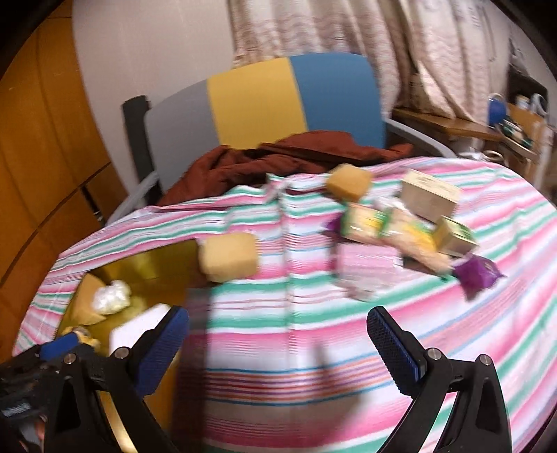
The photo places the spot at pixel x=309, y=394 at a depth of 13.9 centimeters.
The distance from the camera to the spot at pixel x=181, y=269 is 27.5 centimeters.
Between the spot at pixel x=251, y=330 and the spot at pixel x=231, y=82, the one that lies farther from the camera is the spot at pixel x=231, y=82.
